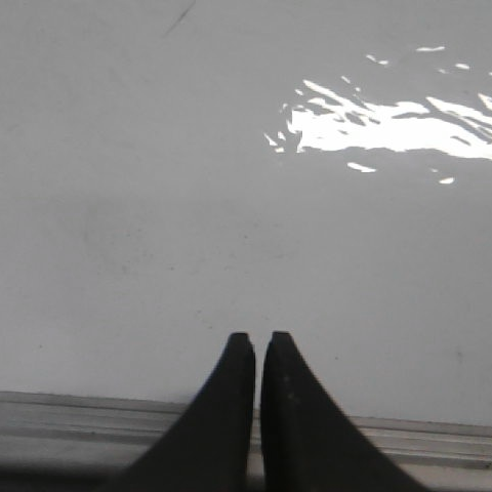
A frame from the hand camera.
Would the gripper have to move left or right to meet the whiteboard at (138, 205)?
I'd say left.
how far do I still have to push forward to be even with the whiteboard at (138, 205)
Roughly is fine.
3 inches or so.
